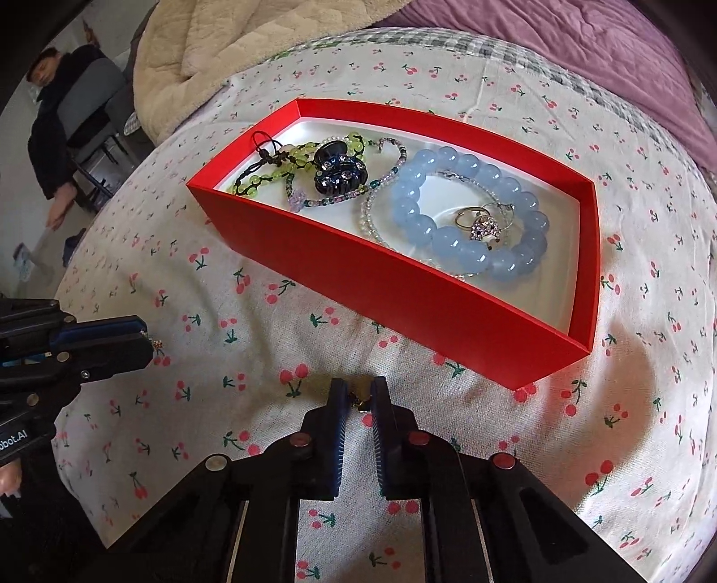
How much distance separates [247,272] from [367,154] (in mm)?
91

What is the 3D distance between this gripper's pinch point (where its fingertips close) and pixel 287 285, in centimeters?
6.5

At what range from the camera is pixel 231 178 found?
12.3 cm

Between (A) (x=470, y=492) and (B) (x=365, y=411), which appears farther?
(B) (x=365, y=411)

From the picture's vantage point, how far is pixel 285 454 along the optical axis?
71 millimetres

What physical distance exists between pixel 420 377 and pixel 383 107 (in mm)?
136

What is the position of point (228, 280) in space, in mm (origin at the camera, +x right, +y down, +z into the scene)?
(-76, -20, 146)

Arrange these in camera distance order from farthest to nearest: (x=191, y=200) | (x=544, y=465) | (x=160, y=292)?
(x=191, y=200) → (x=160, y=292) → (x=544, y=465)

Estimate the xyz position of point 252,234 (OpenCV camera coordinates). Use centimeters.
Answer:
(-4.9, -3.7, 11.6)

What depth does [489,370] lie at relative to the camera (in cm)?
10.0

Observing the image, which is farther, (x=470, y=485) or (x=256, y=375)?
(x=256, y=375)

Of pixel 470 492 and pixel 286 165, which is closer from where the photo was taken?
pixel 470 492

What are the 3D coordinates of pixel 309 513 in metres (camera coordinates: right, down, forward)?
(-0.022, 0.085, 0.096)

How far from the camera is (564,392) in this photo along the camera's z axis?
0.097 m

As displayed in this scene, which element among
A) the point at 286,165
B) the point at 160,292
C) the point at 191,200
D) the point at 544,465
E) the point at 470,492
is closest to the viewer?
the point at 470,492

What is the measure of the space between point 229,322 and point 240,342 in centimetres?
1.4

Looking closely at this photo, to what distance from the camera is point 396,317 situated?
0.351 feet

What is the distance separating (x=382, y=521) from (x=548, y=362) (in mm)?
90

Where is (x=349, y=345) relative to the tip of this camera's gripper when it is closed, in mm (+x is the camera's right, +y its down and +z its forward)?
(-6, -23, -7)

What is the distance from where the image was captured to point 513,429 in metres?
0.098

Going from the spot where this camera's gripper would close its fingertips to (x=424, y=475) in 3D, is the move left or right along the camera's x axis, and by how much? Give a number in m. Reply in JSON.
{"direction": "right", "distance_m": 0.017}

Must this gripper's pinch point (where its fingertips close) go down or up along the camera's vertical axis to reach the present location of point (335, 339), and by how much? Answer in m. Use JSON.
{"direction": "up", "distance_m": 0.025}

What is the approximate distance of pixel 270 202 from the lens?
11.9 cm

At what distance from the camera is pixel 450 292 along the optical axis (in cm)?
7.3

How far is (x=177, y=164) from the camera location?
231mm

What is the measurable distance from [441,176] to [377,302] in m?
0.067

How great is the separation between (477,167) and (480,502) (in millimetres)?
131
